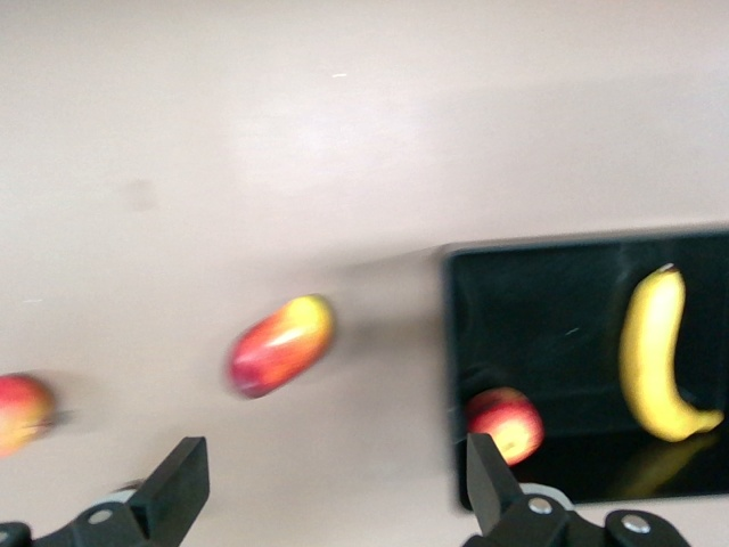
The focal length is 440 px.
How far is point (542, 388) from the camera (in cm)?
47.4
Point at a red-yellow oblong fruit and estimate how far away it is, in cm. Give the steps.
Pixel: (280, 344)
Opposite edges: (262, 319), (300, 373)
Apparent size = √((300 - 262)² + (373 - 319)²) = 66 px
Actual size ≈ 6.2 cm
Depth = focal length · actual size / apparent size = 440 · 6.2 / 66 = 41.3 cm
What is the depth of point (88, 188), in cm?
43.3
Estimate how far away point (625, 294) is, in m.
0.450
